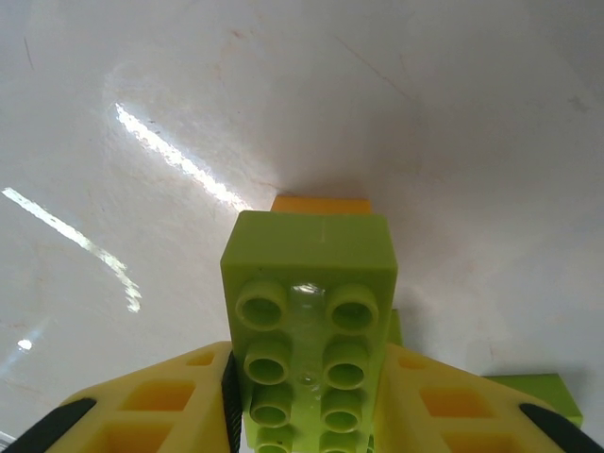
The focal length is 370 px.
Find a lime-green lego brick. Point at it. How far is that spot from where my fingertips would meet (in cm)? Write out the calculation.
Where the fingertips would meet: pixel (305, 359), depth ≈ 9.4 cm
Lime-green lego brick: pixel (309, 280), depth ≈ 6.8 cm
Ahead = object depth − fingertip depth = 6.8 − 9.4 = -2.6 cm
Right of the fingertips ≈ 0.0 cm
Down from the fingertips ≈ -2.4 cm
Distance = √(ahead² + right² + down²) = √((-2.6)² + 0.0² + (-2.4)²) = 3.5 cm
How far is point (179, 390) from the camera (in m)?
0.071
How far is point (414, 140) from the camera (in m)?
0.111
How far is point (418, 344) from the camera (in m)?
0.153
